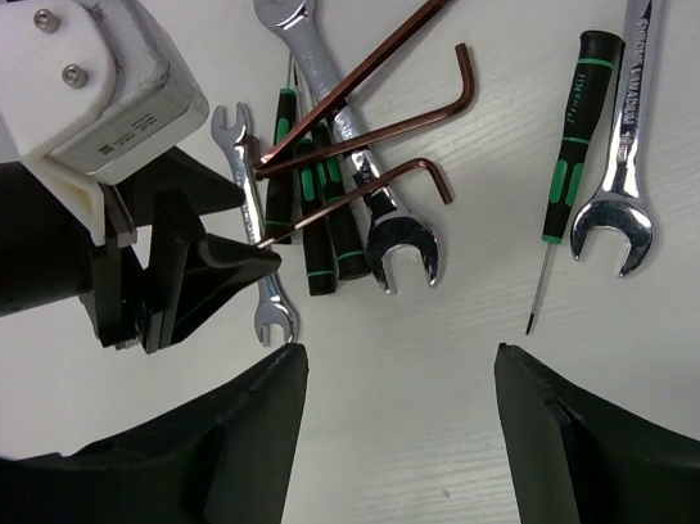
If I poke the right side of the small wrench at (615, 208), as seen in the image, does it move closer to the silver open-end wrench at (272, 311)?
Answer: yes
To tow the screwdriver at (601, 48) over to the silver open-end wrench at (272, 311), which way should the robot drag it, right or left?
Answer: left
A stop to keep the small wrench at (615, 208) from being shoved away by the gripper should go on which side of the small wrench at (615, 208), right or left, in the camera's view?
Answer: right
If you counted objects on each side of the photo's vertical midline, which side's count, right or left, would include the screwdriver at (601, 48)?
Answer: right
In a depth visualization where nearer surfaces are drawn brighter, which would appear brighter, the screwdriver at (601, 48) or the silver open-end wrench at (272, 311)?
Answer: the screwdriver
